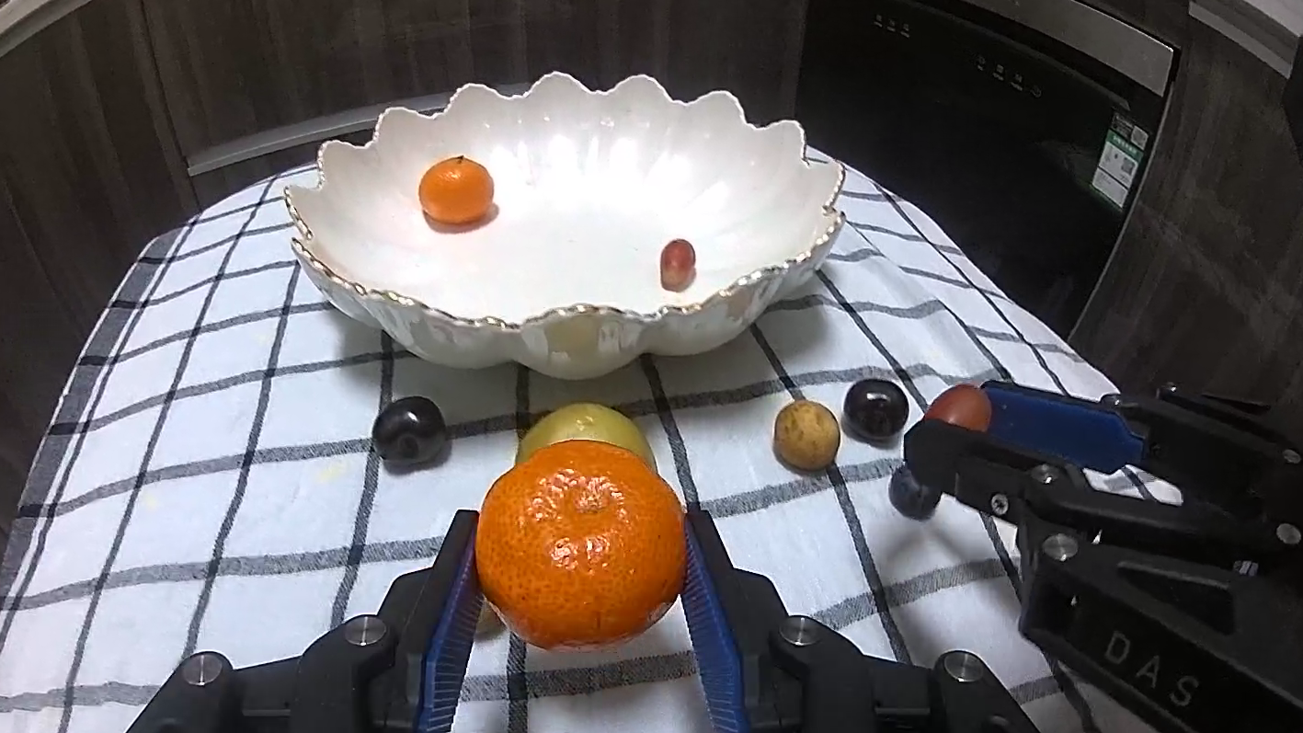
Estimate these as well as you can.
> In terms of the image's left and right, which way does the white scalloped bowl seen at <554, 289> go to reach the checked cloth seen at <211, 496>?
left
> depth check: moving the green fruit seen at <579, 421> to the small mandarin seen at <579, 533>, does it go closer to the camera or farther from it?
closer
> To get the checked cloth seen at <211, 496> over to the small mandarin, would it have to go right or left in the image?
right
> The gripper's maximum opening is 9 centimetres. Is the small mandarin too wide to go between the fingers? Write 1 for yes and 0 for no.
0
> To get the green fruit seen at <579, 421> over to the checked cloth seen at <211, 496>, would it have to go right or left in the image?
left
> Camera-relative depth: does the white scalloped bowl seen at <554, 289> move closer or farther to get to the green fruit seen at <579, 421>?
closer
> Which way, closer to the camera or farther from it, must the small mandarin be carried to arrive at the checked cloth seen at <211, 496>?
farther
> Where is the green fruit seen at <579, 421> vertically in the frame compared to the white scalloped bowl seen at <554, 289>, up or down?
down
